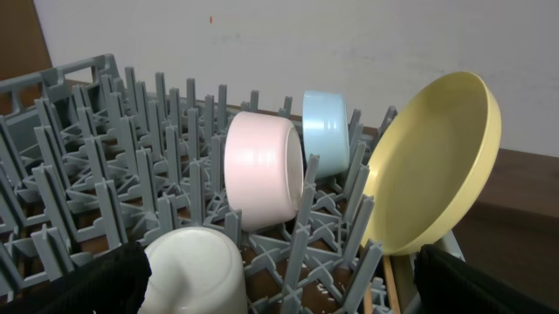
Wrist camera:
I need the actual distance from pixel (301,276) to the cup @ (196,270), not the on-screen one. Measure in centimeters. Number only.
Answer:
14.5
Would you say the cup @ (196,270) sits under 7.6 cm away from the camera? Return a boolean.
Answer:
false
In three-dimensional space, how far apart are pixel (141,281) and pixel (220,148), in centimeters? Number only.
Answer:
22.7
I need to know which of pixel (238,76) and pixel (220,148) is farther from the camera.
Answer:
pixel (238,76)
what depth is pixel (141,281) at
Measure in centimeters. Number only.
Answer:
9.5
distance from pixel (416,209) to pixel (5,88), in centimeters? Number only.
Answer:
46.6
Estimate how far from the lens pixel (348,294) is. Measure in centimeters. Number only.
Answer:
22.9
